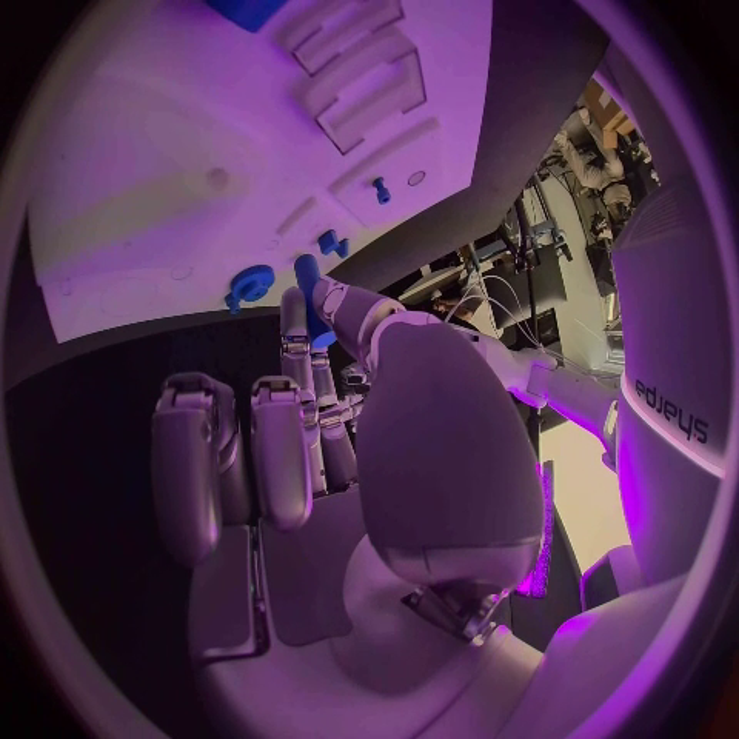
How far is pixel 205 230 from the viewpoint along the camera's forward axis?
5.12 inches

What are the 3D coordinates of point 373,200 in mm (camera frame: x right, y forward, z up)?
(11, 204, 152)

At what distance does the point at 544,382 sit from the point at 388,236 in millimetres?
451

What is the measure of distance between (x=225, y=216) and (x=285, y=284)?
18.5 cm

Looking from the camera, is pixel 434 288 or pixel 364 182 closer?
pixel 364 182

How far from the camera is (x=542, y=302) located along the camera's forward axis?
3.542 ft

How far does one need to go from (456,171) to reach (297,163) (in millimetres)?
198

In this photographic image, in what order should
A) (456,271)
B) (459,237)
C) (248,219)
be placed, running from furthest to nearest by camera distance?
1. (456,271)
2. (459,237)
3. (248,219)

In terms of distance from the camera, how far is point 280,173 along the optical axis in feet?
0.411

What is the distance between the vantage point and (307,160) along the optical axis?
0.126m

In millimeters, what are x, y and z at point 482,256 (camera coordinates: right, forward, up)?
(763, 1130, 580)

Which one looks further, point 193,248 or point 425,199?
point 425,199

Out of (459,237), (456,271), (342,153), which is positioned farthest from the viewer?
(456,271)

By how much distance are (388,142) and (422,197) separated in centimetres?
11.8

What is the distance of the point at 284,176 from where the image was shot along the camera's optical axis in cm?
12.9

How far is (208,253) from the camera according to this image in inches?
6.14

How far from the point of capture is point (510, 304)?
46.60 inches

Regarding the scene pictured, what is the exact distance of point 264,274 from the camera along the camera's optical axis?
0.236 meters

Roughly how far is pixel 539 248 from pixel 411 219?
54.04 inches

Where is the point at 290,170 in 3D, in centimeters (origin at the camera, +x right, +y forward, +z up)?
(-5.7, 12.7, 12.4)

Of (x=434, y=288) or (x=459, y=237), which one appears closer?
(x=459, y=237)

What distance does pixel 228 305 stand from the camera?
0.816ft

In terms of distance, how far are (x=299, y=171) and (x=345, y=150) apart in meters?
0.045
